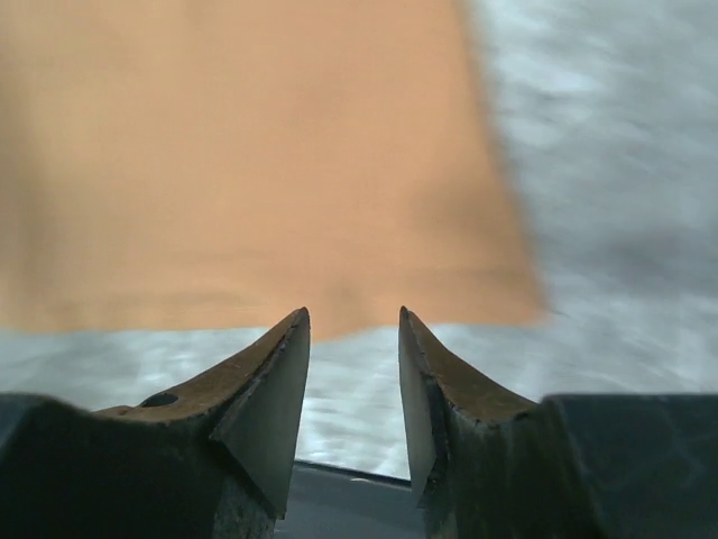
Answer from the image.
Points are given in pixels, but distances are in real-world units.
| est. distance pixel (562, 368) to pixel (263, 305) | 0.16m |
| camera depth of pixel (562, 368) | 0.20m |
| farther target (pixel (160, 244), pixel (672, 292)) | Pixel (160, 244) |
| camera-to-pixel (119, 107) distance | 0.24m |
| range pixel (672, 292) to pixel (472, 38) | 0.13m |
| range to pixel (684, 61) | 0.15m |
